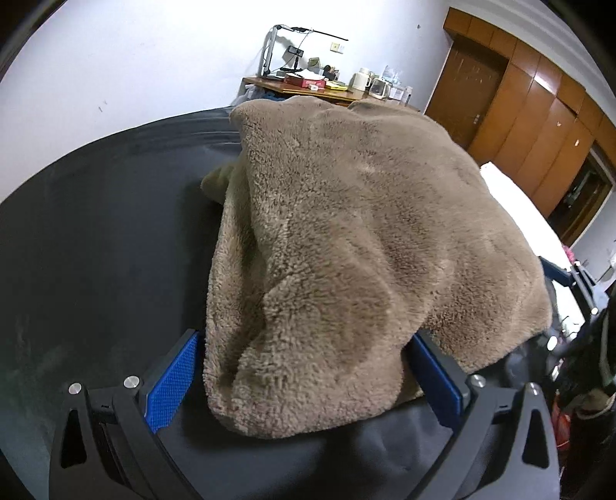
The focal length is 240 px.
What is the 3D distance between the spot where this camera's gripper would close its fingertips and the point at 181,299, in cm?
8.6

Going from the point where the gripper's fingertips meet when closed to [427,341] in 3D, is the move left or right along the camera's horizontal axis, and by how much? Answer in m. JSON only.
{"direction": "right", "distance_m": 0.060}

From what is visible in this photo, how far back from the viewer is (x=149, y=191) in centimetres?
20.1

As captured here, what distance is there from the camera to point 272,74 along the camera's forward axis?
122.2 centimetres

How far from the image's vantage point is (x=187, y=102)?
1.070m

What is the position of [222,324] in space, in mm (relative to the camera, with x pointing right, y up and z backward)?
(-41, -32, -111)

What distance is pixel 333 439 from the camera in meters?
0.115

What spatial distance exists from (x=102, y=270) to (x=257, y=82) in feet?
5.019

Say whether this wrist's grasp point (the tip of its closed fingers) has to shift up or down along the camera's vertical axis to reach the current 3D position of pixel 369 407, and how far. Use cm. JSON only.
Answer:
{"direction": "down", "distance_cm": 3.2}

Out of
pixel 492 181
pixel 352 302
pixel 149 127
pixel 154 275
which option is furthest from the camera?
pixel 492 181

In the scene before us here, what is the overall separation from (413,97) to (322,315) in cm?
356.8

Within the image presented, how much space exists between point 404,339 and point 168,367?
10.8 cm

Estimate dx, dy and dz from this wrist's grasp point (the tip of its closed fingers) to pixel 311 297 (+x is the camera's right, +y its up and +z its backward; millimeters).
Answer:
(4, 20, 33)

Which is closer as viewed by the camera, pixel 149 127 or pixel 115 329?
pixel 115 329

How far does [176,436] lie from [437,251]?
18.8 centimetres

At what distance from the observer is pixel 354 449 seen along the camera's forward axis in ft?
0.368

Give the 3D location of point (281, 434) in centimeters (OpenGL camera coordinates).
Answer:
(-0.9, -7.4, -7.9)

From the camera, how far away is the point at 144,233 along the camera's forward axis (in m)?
0.169

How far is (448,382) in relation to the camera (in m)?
0.069

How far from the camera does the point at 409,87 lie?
2.034m

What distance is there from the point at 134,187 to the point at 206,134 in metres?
0.148

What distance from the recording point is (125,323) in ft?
0.406

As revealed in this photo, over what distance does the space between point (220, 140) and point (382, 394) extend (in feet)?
1.109

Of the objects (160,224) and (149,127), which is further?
(149,127)

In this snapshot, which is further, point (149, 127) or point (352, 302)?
point (149, 127)

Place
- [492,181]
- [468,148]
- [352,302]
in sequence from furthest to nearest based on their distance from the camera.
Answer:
[468,148] → [492,181] → [352,302]

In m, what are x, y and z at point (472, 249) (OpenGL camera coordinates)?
(0.107, 0.008, -0.119)
